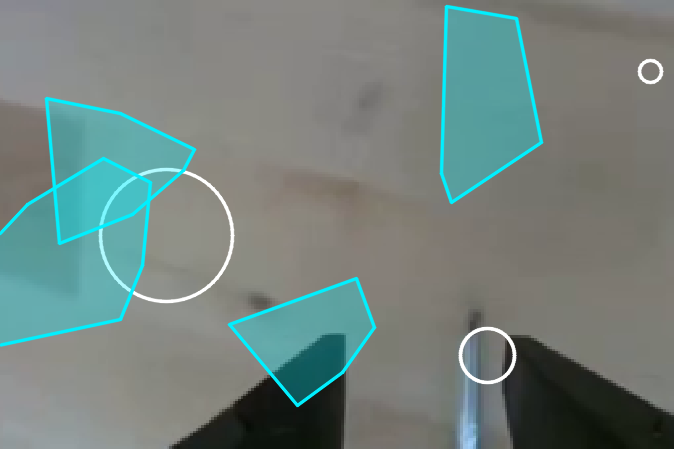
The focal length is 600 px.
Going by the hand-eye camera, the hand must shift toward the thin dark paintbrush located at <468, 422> down.
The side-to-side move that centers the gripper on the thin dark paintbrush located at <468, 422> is 1.3 cm right.
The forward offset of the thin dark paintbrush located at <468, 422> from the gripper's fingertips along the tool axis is 2.6 cm.
